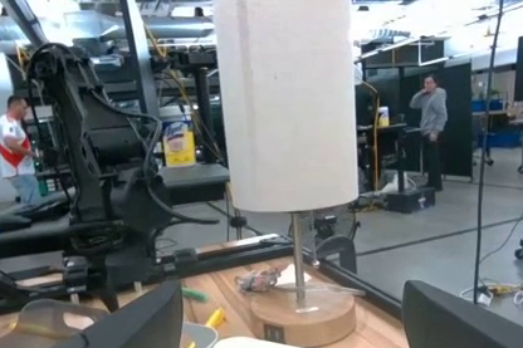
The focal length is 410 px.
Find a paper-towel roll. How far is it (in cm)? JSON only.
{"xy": [287, 79], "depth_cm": 39.6}
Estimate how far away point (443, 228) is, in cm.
404.5
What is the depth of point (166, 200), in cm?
51.8
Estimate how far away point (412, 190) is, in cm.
494.6
